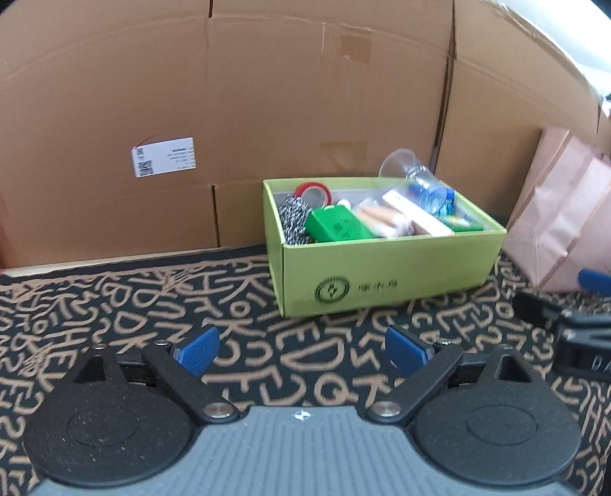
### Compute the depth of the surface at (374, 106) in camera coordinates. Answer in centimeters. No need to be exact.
33 cm

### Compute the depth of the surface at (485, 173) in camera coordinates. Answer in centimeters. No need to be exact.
43 cm

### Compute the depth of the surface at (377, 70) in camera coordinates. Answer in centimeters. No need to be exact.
30 cm

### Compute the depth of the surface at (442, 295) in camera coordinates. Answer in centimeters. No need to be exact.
32 cm

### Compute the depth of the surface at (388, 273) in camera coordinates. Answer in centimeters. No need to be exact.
26 cm

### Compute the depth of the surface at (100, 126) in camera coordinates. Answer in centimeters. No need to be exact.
25 cm

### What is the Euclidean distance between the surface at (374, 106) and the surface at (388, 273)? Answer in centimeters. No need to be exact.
23 cm

